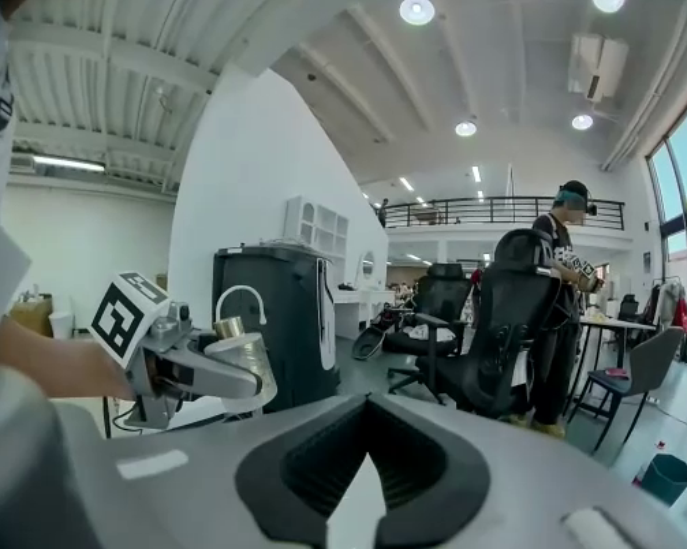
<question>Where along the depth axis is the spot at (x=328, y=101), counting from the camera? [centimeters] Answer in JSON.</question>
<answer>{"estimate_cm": 452.6}</answer>
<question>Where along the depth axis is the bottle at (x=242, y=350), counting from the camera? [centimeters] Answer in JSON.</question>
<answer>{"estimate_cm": 19.1}</answer>
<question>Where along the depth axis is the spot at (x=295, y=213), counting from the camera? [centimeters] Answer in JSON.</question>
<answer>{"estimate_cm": 241.2}</answer>
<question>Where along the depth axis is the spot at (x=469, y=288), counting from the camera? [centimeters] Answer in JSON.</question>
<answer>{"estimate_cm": 152.9}</answer>
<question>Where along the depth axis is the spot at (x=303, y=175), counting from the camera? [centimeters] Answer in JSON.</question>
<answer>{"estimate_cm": 256.0}</answer>
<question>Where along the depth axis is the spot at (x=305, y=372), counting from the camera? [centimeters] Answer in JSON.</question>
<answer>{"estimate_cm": 107.4}</answer>
